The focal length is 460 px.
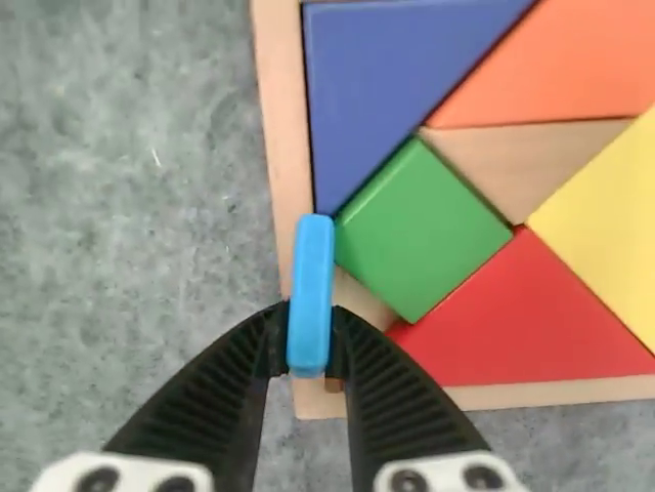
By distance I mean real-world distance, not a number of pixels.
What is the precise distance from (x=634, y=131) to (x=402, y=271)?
6.5 cm

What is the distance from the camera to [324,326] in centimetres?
11.2

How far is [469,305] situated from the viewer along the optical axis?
127 millimetres

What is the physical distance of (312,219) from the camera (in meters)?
0.116

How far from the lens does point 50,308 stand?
13.3 cm

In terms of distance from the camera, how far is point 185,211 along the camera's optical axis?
4.90 inches

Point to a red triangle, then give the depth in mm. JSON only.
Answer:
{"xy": [512, 333], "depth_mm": 132}

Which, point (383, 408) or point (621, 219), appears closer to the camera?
point (383, 408)

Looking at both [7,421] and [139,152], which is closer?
[139,152]

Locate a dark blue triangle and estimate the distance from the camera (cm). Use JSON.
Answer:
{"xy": [394, 71], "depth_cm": 10.5}

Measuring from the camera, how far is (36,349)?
0.138 metres

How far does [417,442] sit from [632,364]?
0.304ft

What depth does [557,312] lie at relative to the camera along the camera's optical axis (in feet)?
0.426

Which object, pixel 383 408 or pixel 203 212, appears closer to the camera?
pixel 383 408

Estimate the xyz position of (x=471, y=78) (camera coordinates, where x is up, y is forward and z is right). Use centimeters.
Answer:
(3.8, 10.6, 3.1)

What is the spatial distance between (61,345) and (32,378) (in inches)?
0.65

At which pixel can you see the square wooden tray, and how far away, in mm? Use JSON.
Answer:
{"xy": [274, 133], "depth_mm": 109}

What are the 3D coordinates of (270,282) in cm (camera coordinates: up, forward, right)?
(-1.0, 13.4, -1.9)

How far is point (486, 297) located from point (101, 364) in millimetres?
116

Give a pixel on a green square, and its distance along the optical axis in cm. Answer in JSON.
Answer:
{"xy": [419, 230], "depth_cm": 11.9}

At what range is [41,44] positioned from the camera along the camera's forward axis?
4.19 inches
